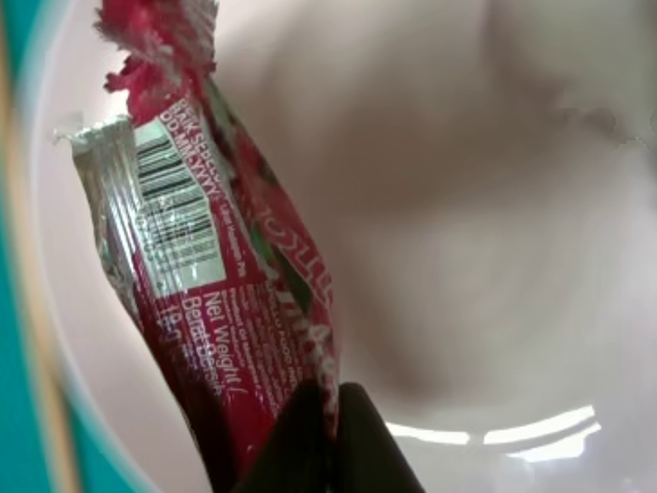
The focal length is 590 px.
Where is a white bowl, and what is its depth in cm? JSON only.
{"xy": [483, 216], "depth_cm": 12.2}
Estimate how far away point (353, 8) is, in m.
0.119
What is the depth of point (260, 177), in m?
0.094
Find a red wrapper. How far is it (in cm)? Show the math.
Location: (231, 299)
Endpoints: (127, 253), (280, 189)
Apparent size = √((280 - 127)² + (253 - 189)²) = 166 px
Actual size ≈ 2.6 cm
Depth = focal length × actual size / apparent size = 590 × 2.6 / 166 = 9.2 cm
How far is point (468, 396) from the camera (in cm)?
13.1
